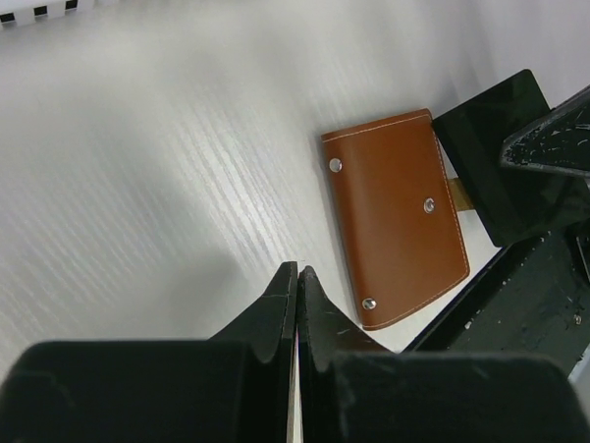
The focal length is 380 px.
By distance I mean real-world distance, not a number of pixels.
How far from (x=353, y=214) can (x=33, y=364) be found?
167mm

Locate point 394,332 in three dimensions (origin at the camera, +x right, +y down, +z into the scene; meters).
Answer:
(0.057, 0.064, 0.221)

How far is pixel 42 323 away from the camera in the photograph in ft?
0.448

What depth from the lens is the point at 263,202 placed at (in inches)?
7.01

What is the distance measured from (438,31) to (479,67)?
42mm

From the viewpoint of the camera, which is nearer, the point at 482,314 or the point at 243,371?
the point at 243,371

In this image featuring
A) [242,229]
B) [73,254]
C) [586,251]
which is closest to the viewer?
[73,254]

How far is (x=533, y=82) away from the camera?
7.75 inches

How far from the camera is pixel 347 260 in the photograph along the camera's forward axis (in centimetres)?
19.9

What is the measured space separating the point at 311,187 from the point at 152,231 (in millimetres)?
78

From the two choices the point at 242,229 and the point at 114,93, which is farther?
the point at 242,229

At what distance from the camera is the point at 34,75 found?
0.134 metres

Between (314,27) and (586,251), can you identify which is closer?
(314,27)

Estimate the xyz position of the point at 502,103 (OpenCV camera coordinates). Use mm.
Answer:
(111, -63, 204)

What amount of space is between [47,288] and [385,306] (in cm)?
15.3

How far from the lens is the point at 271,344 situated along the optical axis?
0.075m

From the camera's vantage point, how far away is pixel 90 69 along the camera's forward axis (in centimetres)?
14.2

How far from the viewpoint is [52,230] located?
0.137m

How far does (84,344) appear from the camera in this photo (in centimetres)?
3.4

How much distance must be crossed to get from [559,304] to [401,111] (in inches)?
8.33

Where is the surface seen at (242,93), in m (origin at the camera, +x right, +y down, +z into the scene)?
(-0.023, -0.057, 0.172)

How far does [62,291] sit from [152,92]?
0.083m

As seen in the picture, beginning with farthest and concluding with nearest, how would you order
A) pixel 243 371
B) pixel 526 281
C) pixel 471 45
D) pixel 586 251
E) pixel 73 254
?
pixel 586 251, pixel 526 281, pixel 471 45, pixel 73 254, pixel 243 371
